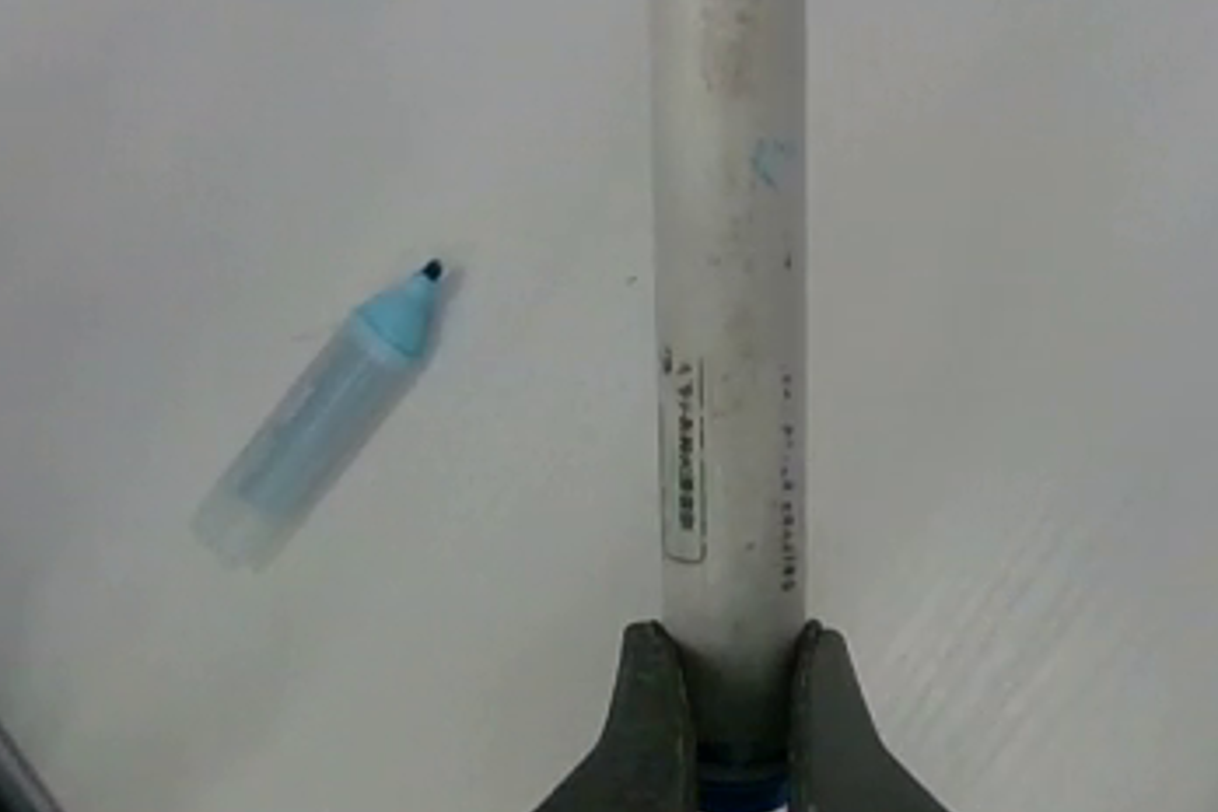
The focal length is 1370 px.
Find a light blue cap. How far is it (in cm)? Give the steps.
Location: (327, 421)
Edges: (221, 554), (445, 267)
Apparent span = sqrt((445 - 221)**2 + (554 - 267)**2) = 364 px
Physical span ~ 10.6 cm
Distance from the camera = focal length * physical span / apparent span = 1370 * 10.6 / 364 = 39.9 cm
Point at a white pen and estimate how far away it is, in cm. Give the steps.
Location: (726, 124)
Edges: (651, 226), (802, 225)
Apparent span = sqrt((802 - 651)**2 + (226 - 225)**2) = 151 px
Physical span ~ 1.4 cm
Distance from the camera = focal length * physical span / apparent span = 1370 * 1.4 / 151 = 12.7 cm
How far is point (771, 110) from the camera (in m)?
0.126
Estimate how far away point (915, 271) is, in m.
0.328
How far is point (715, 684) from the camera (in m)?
0.131
